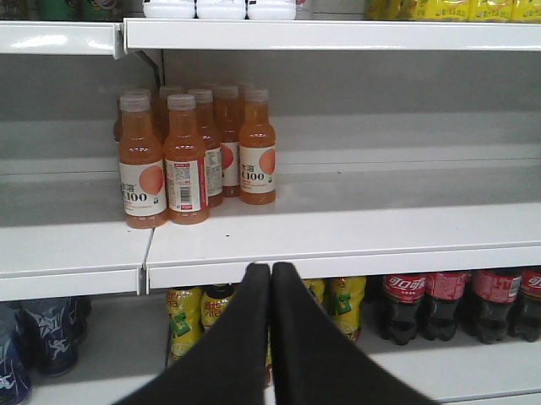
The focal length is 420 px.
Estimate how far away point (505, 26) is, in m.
0.48
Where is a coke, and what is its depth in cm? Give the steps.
Location: (402, 288)
Edge pixels: (383, 307), (416, 309)
Span in pixels = sqrt((416 - 383)**2 + (309 - 307)**2) = 33 px
True span ~ 6.2 cm
Distance = focal length * true span / span in pixels = 420 * 6.2 / 33 = 78.9 cm
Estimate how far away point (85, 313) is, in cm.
87.2
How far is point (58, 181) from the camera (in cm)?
82.4
